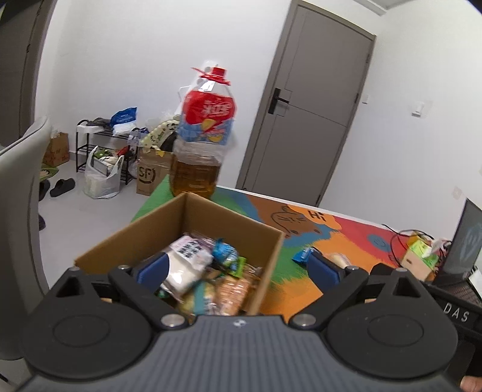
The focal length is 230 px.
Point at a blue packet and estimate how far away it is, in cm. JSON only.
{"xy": [301, 256], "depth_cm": 40.1}
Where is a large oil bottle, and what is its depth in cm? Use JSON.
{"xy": [205, 135], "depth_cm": 43.6}
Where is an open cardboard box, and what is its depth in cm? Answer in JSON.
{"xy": [235, 229], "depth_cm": 31.0}
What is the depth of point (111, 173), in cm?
152.4
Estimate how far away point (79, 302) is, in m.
0.057
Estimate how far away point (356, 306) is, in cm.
6.2
